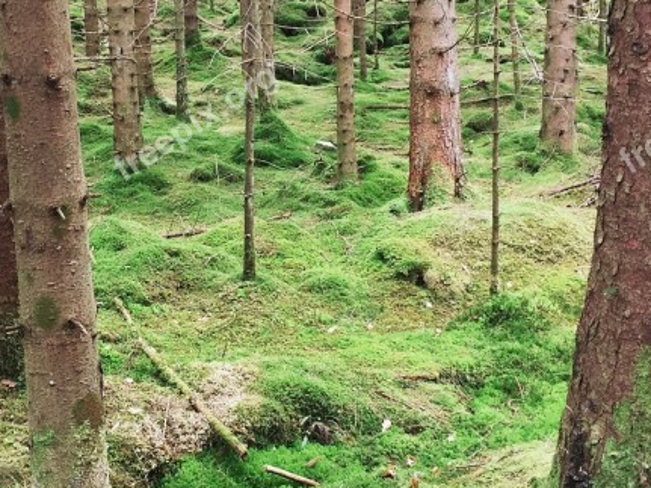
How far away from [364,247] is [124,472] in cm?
391

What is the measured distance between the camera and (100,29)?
1632 centimetres

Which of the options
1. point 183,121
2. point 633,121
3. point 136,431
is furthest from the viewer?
point 183,121

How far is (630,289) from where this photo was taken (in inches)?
116

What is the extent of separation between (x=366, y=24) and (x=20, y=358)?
1722 cm

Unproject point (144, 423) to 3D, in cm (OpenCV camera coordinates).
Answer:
(-117, 115, 536)

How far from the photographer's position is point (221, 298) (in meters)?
7.29

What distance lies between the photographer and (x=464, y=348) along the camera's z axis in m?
6.78

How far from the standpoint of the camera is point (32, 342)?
2.98 meters

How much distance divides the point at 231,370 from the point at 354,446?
1.01 metres

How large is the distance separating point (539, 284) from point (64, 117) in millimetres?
5614

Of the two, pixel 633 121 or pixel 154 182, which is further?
pixel 154 182

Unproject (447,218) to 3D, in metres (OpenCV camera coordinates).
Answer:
(1.20, -0.27, 8.47)

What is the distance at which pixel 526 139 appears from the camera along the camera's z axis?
15456 millimetres

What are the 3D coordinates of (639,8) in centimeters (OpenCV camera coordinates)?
(102, -78, 280)

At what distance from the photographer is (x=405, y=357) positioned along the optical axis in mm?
6491

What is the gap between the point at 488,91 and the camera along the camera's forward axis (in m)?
17.8

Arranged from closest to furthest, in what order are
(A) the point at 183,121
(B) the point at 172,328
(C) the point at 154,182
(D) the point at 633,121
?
(D) the point at 633,121 → (B) the point at 172,328 → (C) the point at 154,182 → (A) the point at 183,121

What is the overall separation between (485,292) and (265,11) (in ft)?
24.5

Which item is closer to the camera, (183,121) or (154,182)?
(154,182)

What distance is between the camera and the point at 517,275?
309 inches

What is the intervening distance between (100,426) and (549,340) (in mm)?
4616
